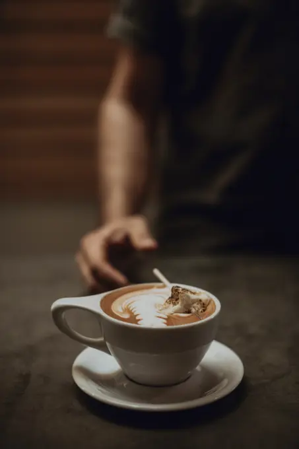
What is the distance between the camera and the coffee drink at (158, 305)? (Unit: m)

0.766 meters

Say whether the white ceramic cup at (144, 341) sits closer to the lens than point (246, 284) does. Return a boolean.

true

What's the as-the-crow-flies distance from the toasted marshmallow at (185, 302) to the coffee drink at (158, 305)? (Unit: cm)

3.0 centimeters

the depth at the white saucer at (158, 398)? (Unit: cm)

72.9 centimeters

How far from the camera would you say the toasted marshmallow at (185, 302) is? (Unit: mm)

749 millimeters

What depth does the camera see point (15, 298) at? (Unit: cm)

101.2 centimeters

